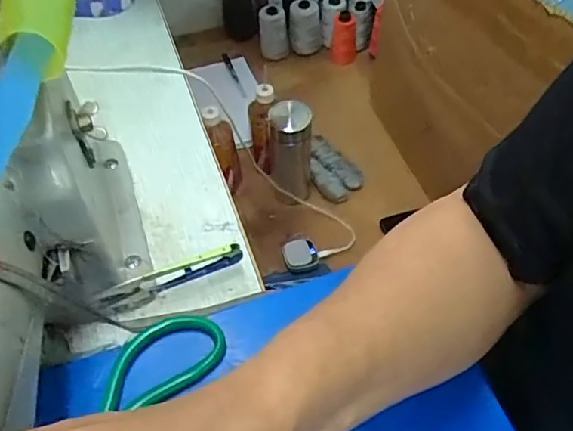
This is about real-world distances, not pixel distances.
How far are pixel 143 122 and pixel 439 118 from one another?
1.601 feet

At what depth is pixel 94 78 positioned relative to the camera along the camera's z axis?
0.603m

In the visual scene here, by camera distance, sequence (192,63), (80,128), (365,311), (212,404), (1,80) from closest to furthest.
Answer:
(212,404) → (365,311) → (1,80) → (80,128) → (192,63)

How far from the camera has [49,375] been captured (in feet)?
1.252

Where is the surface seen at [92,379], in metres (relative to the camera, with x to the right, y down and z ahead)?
(-0.137, 0.116, 0.387)

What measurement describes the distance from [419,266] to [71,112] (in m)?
0.273

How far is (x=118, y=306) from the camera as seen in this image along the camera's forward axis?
1.413 ft

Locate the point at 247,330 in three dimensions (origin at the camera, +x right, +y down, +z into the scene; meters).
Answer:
(-0.029, 0.088, 0.413)

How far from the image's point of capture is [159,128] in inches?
22.19

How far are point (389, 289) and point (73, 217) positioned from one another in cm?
20.4

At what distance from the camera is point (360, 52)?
1211mm

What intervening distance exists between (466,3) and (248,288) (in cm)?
51.5

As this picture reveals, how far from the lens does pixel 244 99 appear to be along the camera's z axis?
1200mm

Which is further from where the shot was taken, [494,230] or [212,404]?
[494,230]

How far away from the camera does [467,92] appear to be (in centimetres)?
79.6

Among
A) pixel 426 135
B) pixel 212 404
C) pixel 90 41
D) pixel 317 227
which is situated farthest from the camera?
pixel 317 227

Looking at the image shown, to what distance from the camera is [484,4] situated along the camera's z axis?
71.7cm

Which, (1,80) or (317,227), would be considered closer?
(1,80)

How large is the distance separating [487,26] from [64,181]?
0.619 metres

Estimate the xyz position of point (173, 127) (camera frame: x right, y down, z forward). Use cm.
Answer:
(-11.8, -9.2, 56.7)

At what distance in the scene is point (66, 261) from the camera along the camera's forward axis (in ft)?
1.155

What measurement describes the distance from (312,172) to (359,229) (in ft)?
0.457
